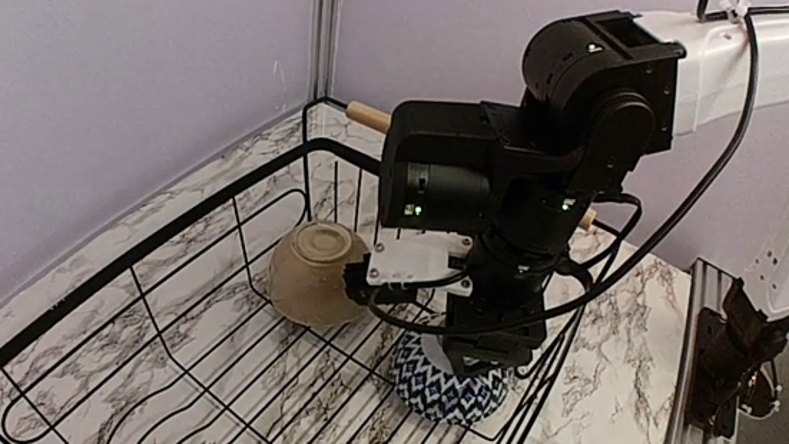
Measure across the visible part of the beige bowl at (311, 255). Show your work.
Real size ≈ 10.2 cm
Edges: (315, 325), (320, 222)
Apparent size = √((320 − 315)² + (325 − 222)²) = 103 px
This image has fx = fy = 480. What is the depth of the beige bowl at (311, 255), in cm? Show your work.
Distance = focal length × real size / apparent size = 480 × 10.2 / 103 = 47.5 cm
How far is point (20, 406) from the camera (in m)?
0.36
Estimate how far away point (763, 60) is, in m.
0.21
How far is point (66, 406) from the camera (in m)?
0.37
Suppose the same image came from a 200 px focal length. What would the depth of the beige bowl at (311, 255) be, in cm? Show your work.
Distance = focal length × real size / apparent size = 200 × 10.2 / 103 = 19.8 cm
